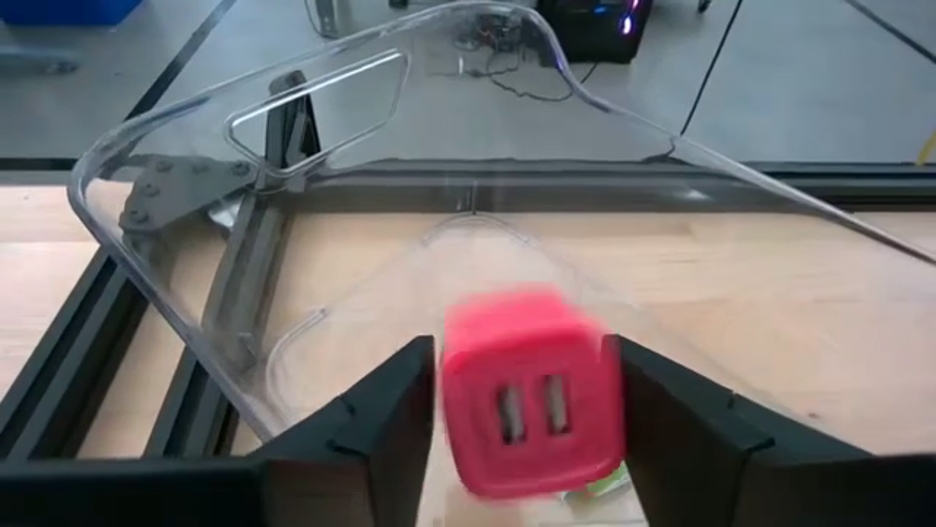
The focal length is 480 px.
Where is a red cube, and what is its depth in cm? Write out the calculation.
Location: (534, 388)
Opposite edges: (444, 400), (621, 386)
Apparent size = √((621 - 444)² + (400 - 386)²) = 178 px
Actual size ≈ 3.2 cm
Distance from the camera = focal length × actual size / apparent size = 480 × 3.2 / 178 = 8.6 cm
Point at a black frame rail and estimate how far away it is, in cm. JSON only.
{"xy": [220, 306], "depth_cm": 19.8}
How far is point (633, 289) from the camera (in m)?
0.238
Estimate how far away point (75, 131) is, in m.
1.732
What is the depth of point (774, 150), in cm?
177.4
